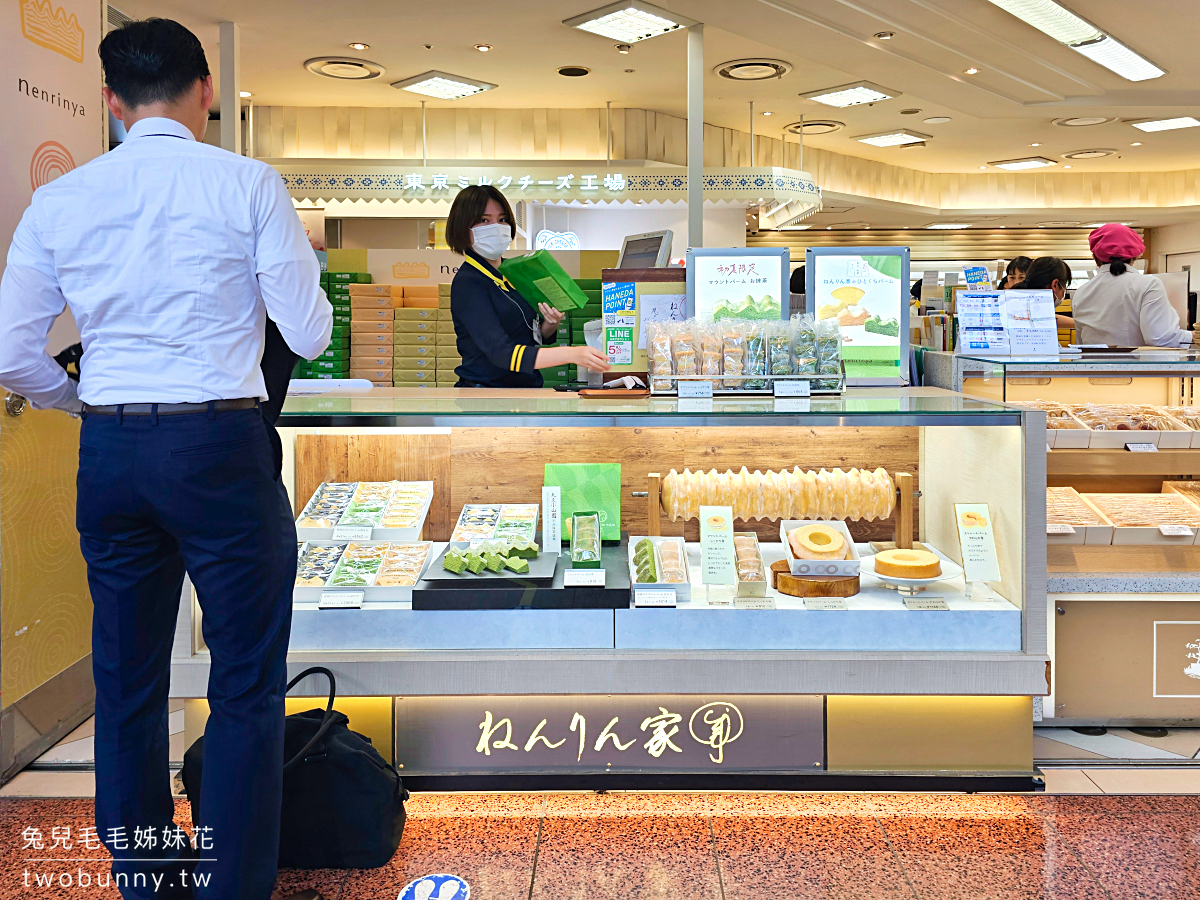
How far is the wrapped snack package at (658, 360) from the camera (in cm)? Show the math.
Endpoints: (657, 321), (661, 390)
Actual span ≈ 19.3 cm
Span in the image = √((661 - 657)² + (390 - 321)²) = 69 px
Focal length ≈ 910 px
Depth = focal length × actual span / span in the image = 910 × 19.3 / 69 = 254.5 cm
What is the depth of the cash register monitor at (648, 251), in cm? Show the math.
Endpoints: (620, 250), (671, 248)
Actual span ≈ 17.8 cm
Span in the image = √((671 - 620)² + (250 - 248)²) = 51 px
Depth = focal length × actual span / span in the image = 910 × 17.8 / 51 = 317.6 cm
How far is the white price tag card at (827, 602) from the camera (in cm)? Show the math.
Endpoints: (803, 603), (846, 603)
Actual span ≈ 11.2 cm
Span in the image = 846 - 803 = 43 px
Depth = focal length × actual span / span in the image = 910 × 11.2 / 43 = 237.0 cm
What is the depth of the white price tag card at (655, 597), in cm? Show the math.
Endpoints: (633, 598), (676, 598)
Actual span ≈ 11.0 cm
Span in the image = 676 - 633 = 43 px
Depth = focal length × actual span / span in the image = 910 × 11.0 / 43 = 232.8 cm
